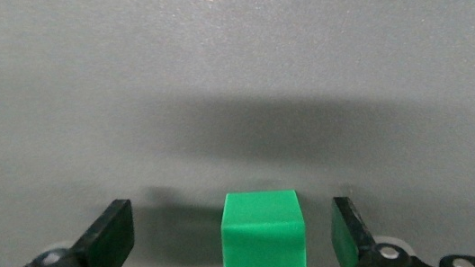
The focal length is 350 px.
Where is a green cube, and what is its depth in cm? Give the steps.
Position in the image: (264, 246)
Opposite edges: (222, 248), (306, 243)
Span in the image = √((306 - 222)² + (248 - 243)²) = 84 px
Real span ≈ 3.5 cm
Distance from the camera = focal length · real span / span in the image = 350 · 3.5 / 84 = 14.6 cm
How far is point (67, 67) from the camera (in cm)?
17.0
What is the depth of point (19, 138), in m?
0.173
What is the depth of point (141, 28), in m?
0.169
